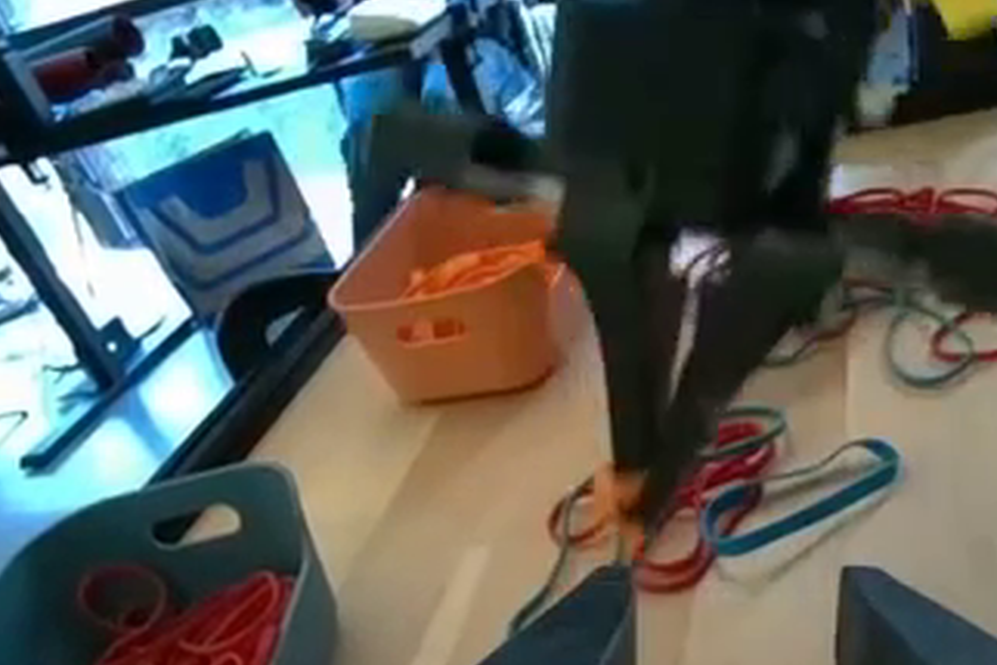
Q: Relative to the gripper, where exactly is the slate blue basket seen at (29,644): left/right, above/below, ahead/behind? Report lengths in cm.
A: 21.6 to the left, then 12.2 down, then 18.7 forward
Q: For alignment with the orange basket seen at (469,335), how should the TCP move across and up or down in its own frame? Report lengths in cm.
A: 9.3 to the left, then 5.6 down
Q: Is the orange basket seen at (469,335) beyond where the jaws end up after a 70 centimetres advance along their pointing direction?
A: No
